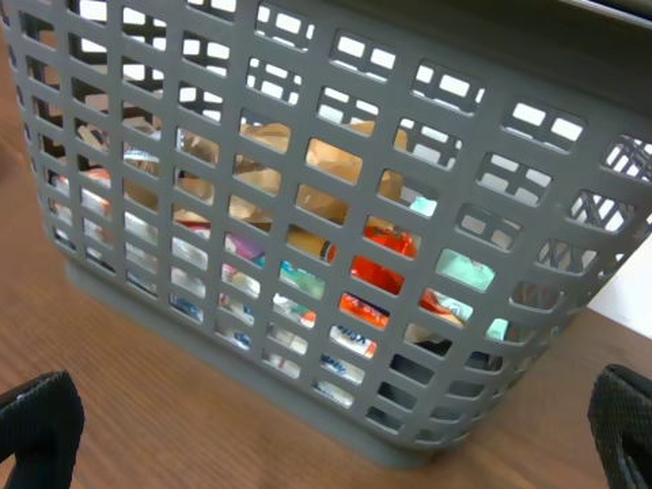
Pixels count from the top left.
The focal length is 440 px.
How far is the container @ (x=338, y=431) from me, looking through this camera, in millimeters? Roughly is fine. 289 mm
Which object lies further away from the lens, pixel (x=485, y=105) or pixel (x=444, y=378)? pixel (x=444, y=378)
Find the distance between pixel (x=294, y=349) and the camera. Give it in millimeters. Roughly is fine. 266 mm
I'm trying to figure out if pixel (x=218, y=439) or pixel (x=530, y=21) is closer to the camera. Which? pixel (x=530, y=21)
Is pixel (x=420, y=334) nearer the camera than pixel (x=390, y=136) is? no
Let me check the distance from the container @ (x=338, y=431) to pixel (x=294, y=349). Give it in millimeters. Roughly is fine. 70 mm
